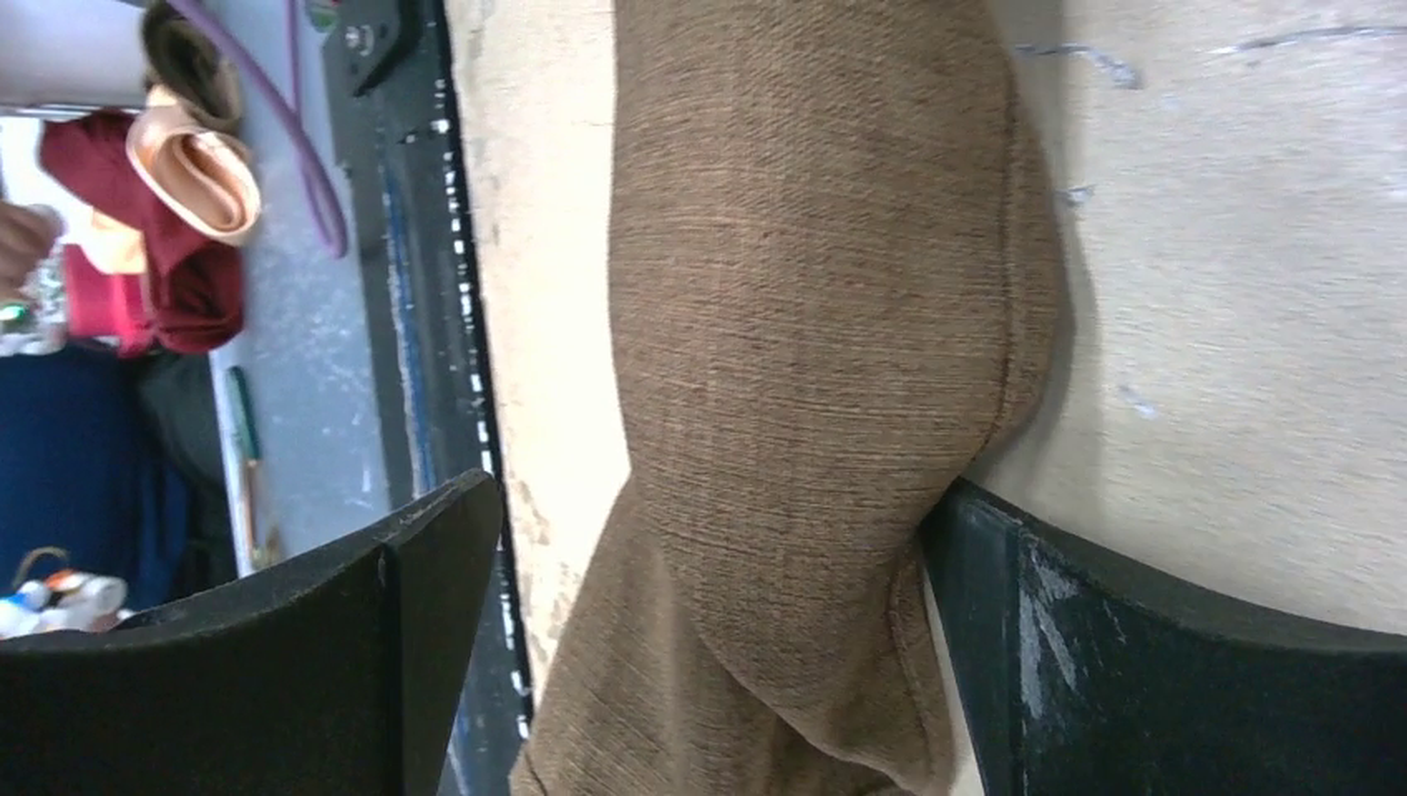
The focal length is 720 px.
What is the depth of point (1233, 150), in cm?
10.9
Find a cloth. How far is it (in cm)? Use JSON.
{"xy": [837, 274], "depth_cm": 11.6}
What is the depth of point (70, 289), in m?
0.806
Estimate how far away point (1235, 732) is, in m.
0.060
